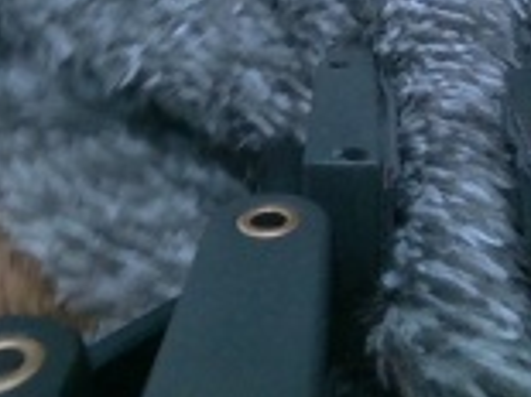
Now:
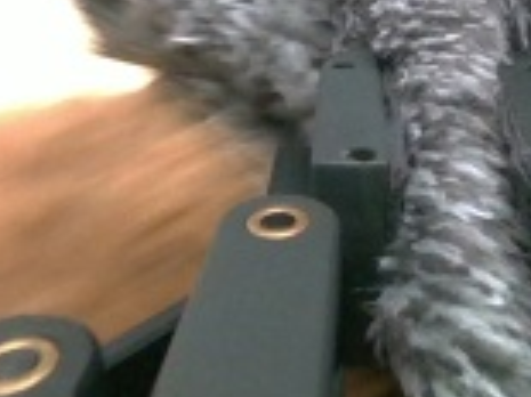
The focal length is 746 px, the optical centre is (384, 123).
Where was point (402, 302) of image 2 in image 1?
moved
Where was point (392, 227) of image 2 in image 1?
moved
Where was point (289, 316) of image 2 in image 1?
on the gripper
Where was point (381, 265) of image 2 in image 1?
moved
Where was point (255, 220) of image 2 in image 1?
on the gripper
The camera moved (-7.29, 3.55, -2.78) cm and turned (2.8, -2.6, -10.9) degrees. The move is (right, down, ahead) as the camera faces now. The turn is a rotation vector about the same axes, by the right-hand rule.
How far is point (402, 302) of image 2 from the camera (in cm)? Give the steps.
Match in image 1: it moved, so can't triangulate
Depth ≈ 8.4 cm
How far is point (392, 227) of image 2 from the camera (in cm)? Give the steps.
Match in image 1: it moved, so can't triangulate
Depth ≈ 8.9 cm
